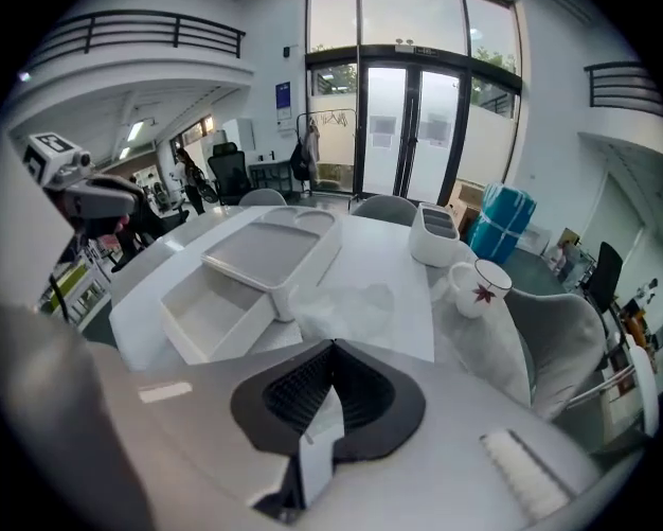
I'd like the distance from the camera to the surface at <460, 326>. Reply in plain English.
The camera is 8.5 in from the surface at <460, 326>.
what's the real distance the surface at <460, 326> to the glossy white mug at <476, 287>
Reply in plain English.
They're about 2.8 in apart.
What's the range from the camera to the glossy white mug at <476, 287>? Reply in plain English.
8.2 in or so.
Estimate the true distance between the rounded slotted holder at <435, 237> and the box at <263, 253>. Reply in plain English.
I get 13.4 in.
